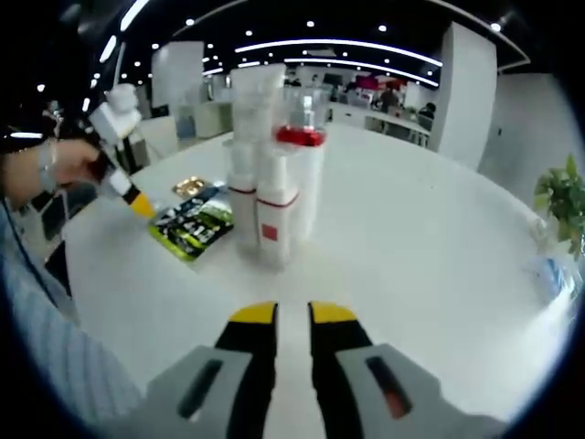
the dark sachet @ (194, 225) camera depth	23.6 cm
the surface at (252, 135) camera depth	15.7 cm
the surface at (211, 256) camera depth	20.3 cm
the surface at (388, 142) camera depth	72.1 cm
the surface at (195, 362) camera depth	4.9 cm
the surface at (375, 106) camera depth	310.8 cm
